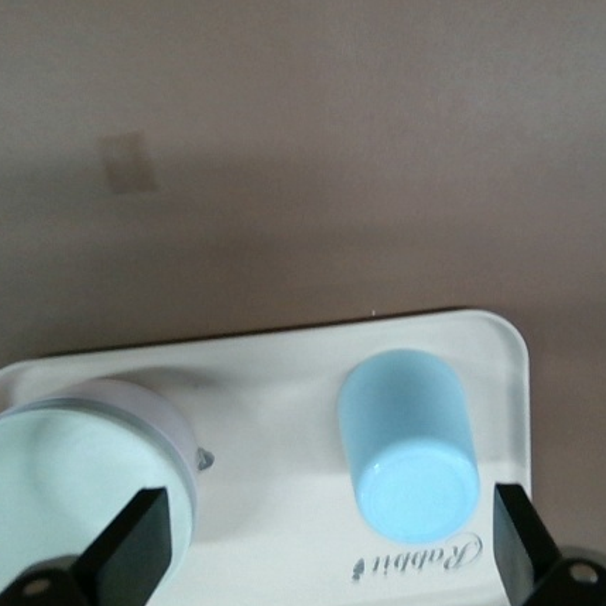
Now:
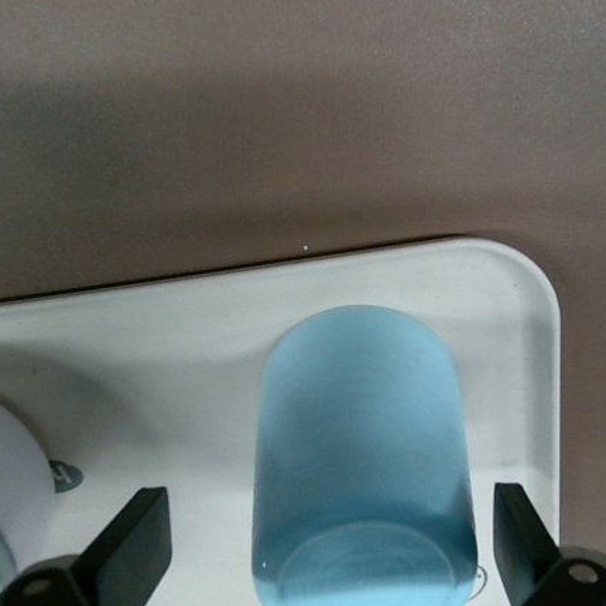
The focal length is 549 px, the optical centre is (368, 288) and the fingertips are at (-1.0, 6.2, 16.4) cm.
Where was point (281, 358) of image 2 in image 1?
[355, 380]
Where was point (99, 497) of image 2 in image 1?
[227, 474]
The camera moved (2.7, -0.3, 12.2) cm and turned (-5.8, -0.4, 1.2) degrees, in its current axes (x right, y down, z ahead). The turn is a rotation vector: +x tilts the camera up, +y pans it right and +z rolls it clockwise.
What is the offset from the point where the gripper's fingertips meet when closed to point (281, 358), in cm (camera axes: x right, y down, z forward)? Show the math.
Same point in image 1: (355, 380)
Lens distortion: small
Without the rotation = (355, 380) rotated by (5.8, 0.4, -1.2) degrees = (360, 324)
Parallax in x = 360 − 281 = 79 px
Pixels from centre = 360 − 368 = -8 px
Depth = (focal length × move right − pixels from centre × move ahead) ÷ parallax = (549 × 2.7 − (-8) × 12.2) ÷ 79 = (1482.3 − (-97.6)) ÷ 79 = 1579.9 ÷ 79 = 20.0 cm
Right of the camera = (x − centre x) × depth ÷ focal length = (281 − 368) × 20.0 ÷ 549 = -3.2 cm
Down from the camera = (y − centre y) × depth ÷ focal length = (358 − 288) × 20.0 ÷ 549 = 2.6 cm
From the fingertips = (right, down, depth) − fingertips = (-3.2, 2.6, 20.0) − (-1.0, 6.2, 16.4) = (-2.2, -3.6, 3.6) cm
Between the fingers? no
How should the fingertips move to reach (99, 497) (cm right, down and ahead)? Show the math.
Same point in image 1: (227, 474)
Lens distortion: small
Without the rotation = (227, 474) rotated by (5.8, 0.4, -1.2) degrees = (238, 416)
Parallax in x = 238 − 99 = 139 px
Pixels from centre = 238 − 368 = -130 px
Depth = (focal length × move right − pixels from centre × move ahead) ÷ parallax = (549 × 2.7 − (-130) × 12.2) ÷ 139 = (1482.3 − (-1586)) ÷ 139 = 3068.3 ÷ 139 = 22.1 cm
Right of the camera ≈ -11.0 cm
Down from the camera ≈ 8.5 cm
From the fingertips = (right, down, depth) − fingertips = (-11.0, 8.5, 22.1) − (-1.0, 6.2, 16.4) = (-10.0, 2.3, 5.7) cm
Between the fingers? no
